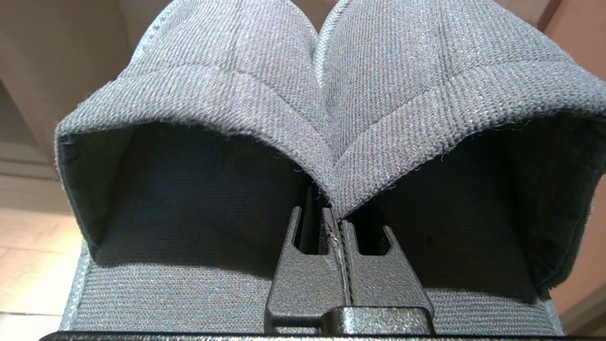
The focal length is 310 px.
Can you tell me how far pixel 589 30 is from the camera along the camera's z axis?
19.86 inches

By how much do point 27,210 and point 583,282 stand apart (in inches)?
51.02

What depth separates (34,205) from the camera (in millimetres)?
892

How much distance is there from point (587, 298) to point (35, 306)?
3.490 feet

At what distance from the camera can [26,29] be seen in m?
0.768

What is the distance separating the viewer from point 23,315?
2.218 feet

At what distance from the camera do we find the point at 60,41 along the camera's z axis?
870 mm

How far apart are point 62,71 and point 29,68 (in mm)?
107

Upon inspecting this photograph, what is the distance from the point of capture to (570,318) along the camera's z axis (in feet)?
1.531

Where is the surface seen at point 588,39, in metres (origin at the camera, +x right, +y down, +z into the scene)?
(0.467, -0.217, 0.504)

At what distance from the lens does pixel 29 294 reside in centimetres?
70.8

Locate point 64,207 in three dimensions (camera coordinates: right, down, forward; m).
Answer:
(-0.714, 0.107, 0.896)

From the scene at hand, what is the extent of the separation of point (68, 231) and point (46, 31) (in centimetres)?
54.7

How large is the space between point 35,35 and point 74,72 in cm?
14.9

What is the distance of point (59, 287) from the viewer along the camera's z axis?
72.6 cm

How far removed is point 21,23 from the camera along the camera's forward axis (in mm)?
755

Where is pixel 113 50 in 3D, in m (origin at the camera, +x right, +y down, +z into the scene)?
(-0.699, -0.438, 1.107)
